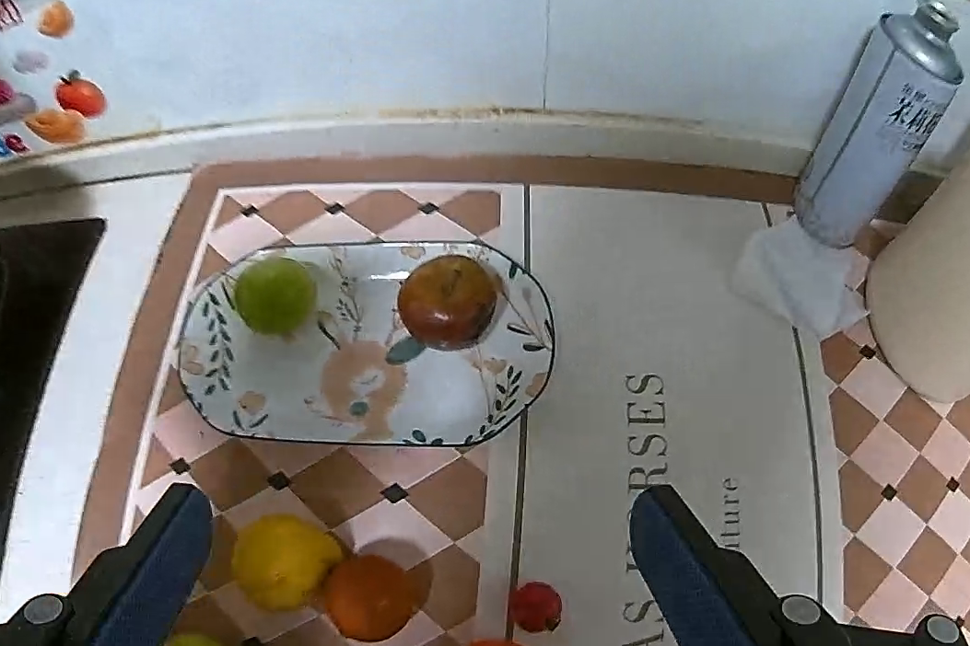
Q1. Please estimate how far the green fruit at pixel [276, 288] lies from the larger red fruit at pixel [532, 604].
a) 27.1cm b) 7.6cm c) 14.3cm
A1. a)

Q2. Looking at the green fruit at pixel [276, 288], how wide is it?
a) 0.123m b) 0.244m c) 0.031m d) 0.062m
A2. d)

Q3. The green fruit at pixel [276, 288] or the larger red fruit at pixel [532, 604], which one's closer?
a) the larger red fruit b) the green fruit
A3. a)

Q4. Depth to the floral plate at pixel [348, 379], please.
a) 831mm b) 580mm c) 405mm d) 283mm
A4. c)

